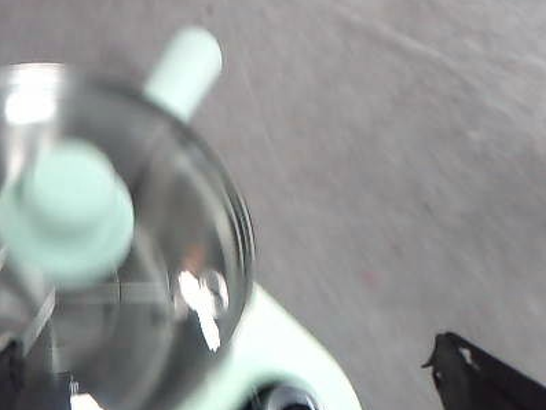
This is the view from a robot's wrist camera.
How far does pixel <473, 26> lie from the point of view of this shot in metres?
0.642m
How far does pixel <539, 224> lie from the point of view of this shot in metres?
0.537m
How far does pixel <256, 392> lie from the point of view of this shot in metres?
0.322m
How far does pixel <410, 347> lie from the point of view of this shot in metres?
0.438m
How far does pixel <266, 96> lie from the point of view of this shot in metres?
0.507m
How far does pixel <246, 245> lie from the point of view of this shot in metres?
0.262m
